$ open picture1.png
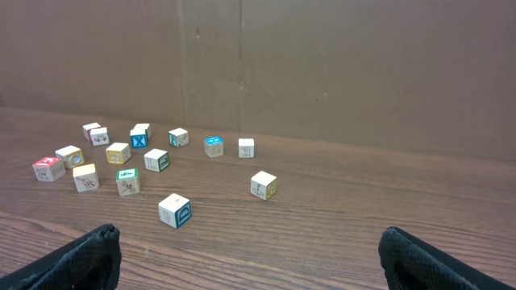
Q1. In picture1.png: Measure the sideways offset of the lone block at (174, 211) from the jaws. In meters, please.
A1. Left: 0.106 meters.

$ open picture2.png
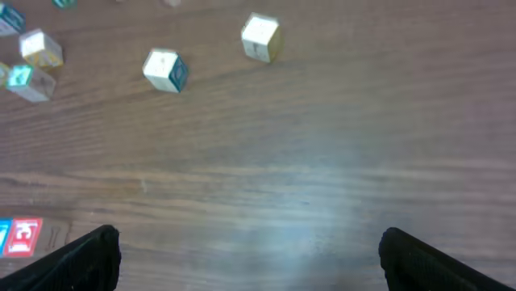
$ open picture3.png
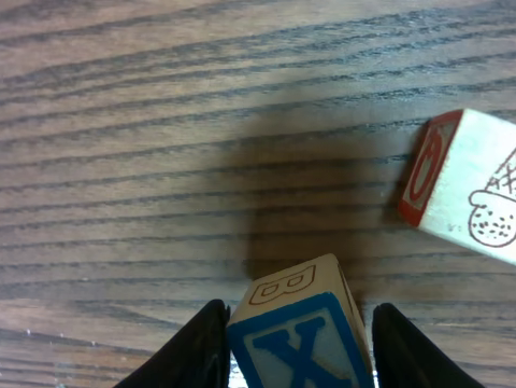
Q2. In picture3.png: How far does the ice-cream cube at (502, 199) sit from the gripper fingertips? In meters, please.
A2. 0.057 meters.

